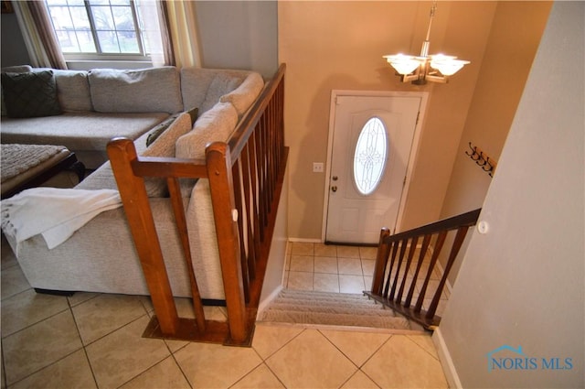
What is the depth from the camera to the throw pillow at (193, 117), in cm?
224.8
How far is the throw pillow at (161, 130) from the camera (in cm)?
201.7
